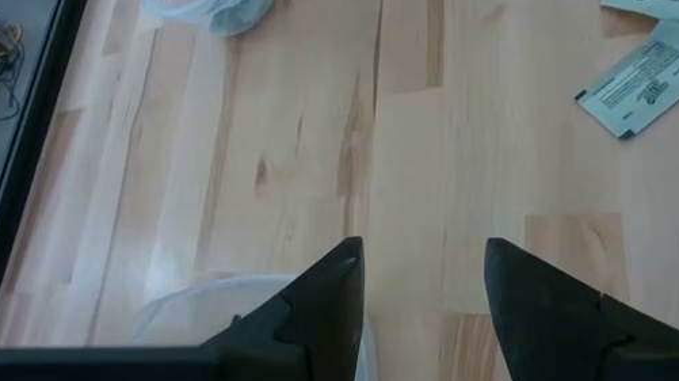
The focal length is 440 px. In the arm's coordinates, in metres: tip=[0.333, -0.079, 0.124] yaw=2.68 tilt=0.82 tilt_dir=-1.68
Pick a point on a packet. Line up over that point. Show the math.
Packet: pixel (640, 88)
Spot straight below the gripper: (494, 310)
Error right in the image ≈ 0.082 m
Error up in the image ≈ 0.098 m
Image right, in the arm's axes = (cos(yaw), sin(yaw)) = (cos(2.68), sin(2.68)) = (-0.895, 0.445)
Image up, in the arm's axes = (-sin(yaw), cos(yaw)) = (-0.445, -0.895)
Move = error right × image right + error up × image up = 0.082 × (-0.895, 0.445) + 0.098 × (-0.445, -0.895) = (-0.117, -0.051) m
Goal = tip + move = (0.333, -0.079) + (-0.117, -0.051) = (0.216, -0.130) m
Length of the move = √((-0.117)² + (-0.051)²) = 0.128 m
Lined up before moving (within 0.02 m)? 0.128 ≥ 0.02, so no
